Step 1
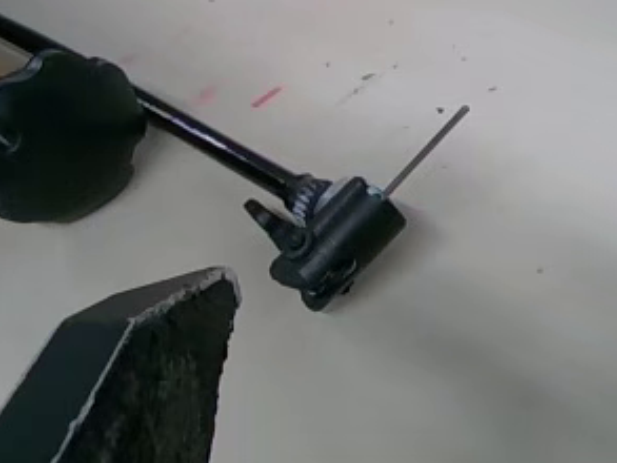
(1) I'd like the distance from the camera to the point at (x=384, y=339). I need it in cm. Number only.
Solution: 18.0
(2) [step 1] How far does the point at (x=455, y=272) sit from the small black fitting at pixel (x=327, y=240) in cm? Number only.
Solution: 3.1
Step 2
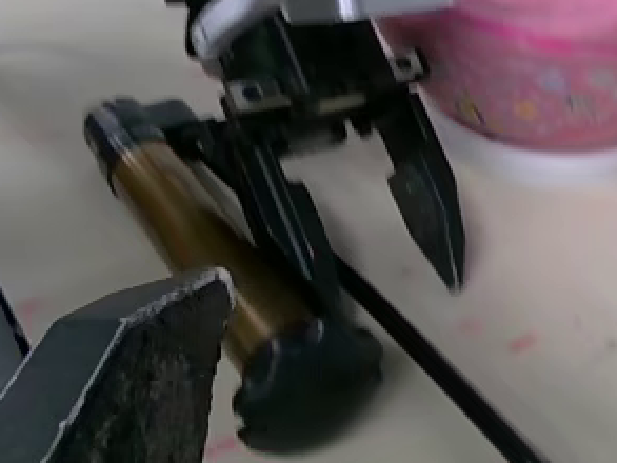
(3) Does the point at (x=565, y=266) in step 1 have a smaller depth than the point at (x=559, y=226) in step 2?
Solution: Yep
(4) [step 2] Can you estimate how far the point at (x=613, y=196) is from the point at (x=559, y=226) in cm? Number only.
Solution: 3.4
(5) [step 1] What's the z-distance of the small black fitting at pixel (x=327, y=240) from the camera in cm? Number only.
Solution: 18.3
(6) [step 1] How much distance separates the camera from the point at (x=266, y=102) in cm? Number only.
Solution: 24.4
